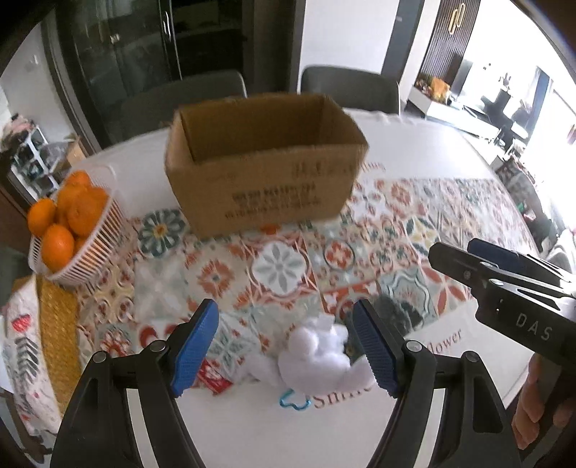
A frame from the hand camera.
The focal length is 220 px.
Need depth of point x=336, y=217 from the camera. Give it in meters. 0.361 metres
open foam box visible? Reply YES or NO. NO
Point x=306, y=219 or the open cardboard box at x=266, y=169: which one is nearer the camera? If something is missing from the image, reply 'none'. the open cardboard box at x=266, y=169
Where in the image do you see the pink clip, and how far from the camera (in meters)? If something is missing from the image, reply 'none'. none
